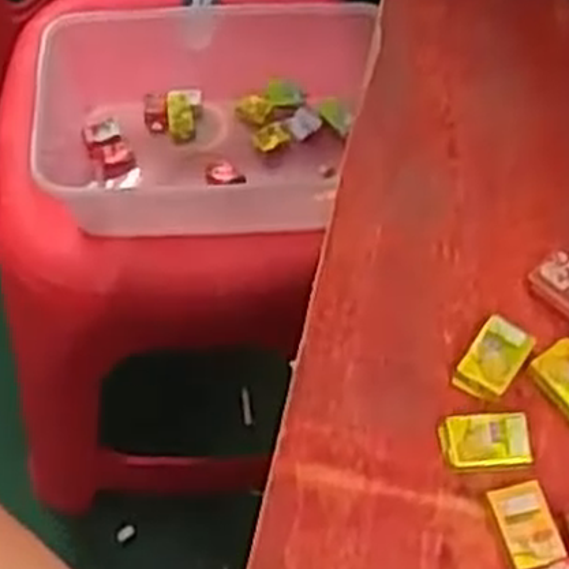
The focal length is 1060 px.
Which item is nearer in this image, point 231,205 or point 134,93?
point 231,205

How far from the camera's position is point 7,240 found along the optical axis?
0.75m

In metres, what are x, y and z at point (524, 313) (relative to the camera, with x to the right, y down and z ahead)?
(0.082, 0.010, 0.364)

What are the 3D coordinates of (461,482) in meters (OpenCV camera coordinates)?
(0.056, 0.062, 0.332)

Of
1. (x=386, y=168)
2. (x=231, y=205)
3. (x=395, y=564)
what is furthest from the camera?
(x=231, y=205)

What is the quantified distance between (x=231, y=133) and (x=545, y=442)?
0.47 m

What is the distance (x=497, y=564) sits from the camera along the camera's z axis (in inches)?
12.60

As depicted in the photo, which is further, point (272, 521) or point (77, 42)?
point (77, 42)

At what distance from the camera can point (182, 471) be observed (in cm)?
90.9

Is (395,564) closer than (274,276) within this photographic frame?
Yes

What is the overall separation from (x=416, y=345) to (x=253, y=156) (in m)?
0.42

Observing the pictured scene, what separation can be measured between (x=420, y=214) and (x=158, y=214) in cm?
33.3

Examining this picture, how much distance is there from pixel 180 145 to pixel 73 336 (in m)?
0.16

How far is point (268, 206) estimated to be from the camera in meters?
0.68

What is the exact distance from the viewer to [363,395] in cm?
34.8

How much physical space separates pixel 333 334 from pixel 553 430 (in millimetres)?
77

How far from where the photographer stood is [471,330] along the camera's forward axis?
361 mm

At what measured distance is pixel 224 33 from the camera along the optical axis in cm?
75.2

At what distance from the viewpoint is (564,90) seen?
0.41 meters

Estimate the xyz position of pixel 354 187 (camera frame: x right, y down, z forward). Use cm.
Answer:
(2.5, -3.5, 38.5)

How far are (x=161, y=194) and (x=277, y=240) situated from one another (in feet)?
0.32

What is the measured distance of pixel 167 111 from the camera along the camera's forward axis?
0.76 meters

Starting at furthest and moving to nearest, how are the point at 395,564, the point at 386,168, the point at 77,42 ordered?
the point at 77,42 → the point at 386,168 → the point at 395,564
